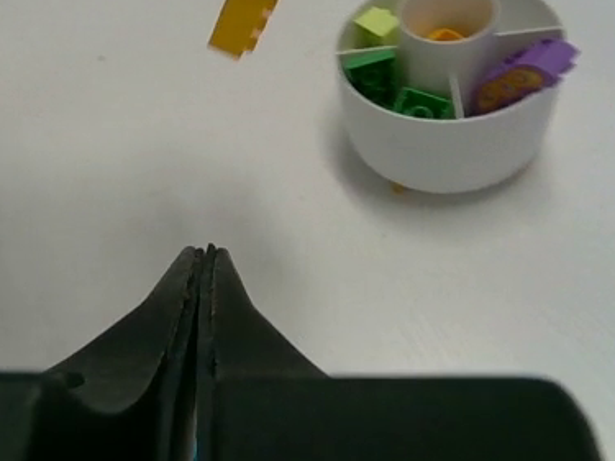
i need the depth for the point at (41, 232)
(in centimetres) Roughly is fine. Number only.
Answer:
51
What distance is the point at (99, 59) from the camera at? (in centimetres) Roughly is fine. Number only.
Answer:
63
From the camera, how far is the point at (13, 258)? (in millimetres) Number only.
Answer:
498
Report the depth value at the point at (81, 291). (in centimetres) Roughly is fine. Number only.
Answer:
47
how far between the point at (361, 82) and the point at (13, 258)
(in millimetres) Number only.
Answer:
306
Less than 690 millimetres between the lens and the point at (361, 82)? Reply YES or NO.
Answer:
YES
